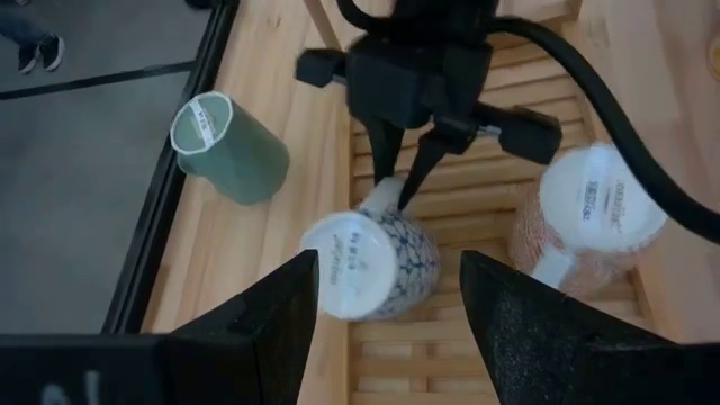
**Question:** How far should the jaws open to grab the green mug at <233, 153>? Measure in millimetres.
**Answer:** 77

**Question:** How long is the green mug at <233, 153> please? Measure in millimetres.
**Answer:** 124

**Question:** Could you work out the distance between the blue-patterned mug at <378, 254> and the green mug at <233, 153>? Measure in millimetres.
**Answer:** 195

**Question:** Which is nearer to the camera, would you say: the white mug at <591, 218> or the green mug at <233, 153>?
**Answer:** white mug

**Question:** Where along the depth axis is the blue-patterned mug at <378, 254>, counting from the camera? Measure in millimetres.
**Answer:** 235

